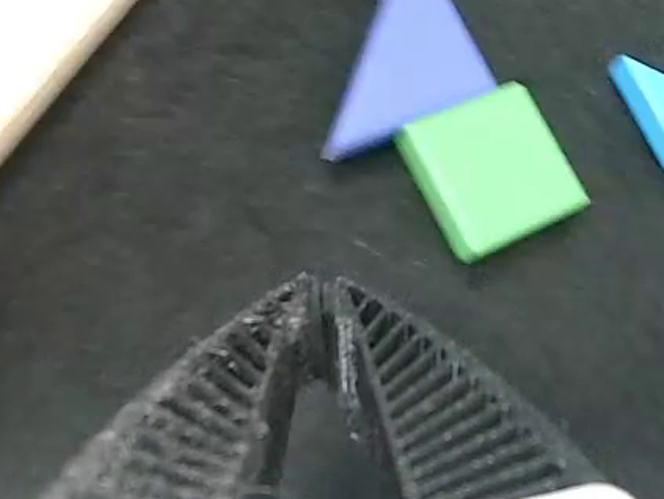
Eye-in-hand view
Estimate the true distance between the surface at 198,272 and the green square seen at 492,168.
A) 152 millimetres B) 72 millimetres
B
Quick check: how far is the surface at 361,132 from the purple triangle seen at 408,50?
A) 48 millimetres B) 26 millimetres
B
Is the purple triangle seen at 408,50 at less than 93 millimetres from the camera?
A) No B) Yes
A
